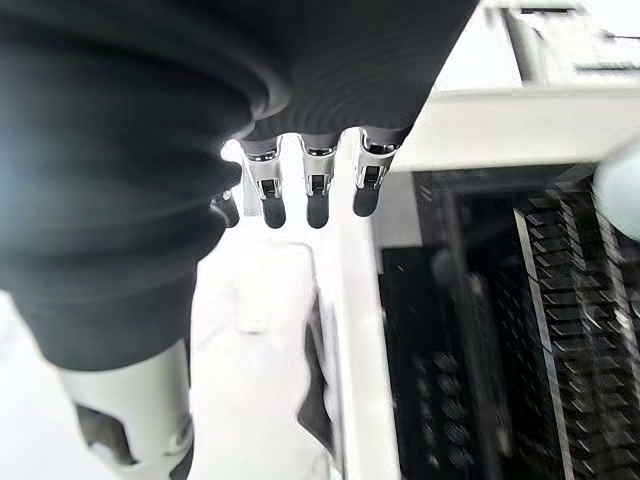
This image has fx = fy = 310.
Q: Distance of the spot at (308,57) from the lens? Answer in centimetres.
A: 5.9 cm
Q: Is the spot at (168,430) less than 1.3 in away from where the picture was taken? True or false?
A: false
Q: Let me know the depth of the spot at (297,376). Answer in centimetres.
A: 53.9 cm
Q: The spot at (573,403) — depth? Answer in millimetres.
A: 372 mm
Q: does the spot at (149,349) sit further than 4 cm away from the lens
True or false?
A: true
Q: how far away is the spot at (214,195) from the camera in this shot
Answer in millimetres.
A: 62 mm
